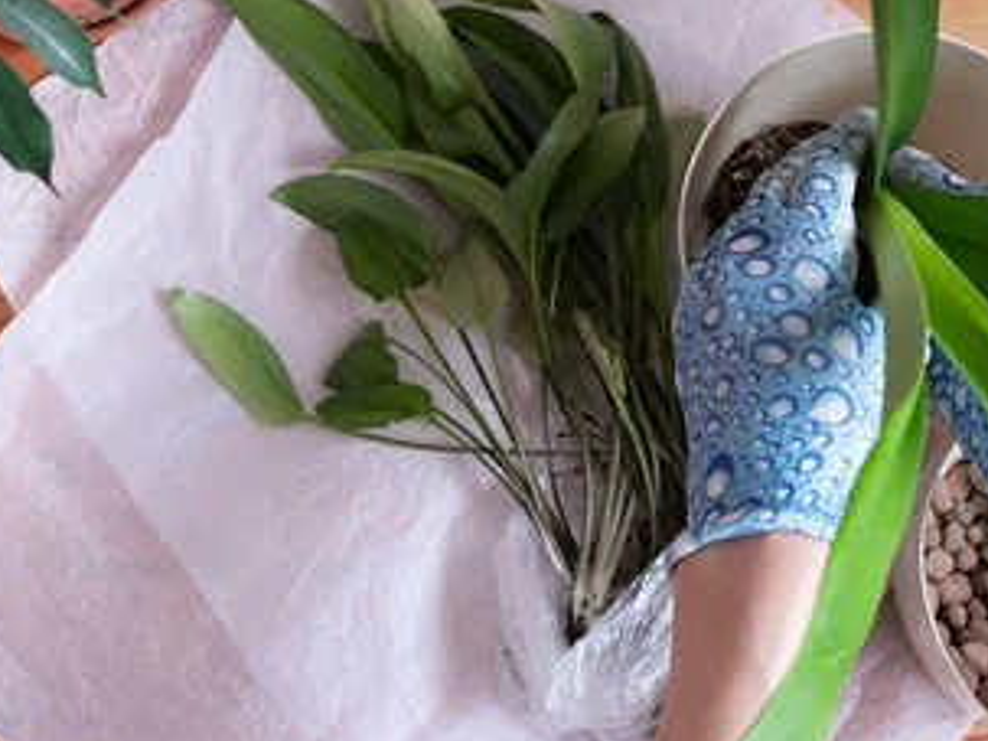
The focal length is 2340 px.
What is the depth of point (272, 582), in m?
1.171
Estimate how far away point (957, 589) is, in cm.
114.0
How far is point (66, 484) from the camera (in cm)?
118.5
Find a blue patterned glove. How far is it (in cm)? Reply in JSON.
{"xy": [780, 350], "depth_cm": 104.2}
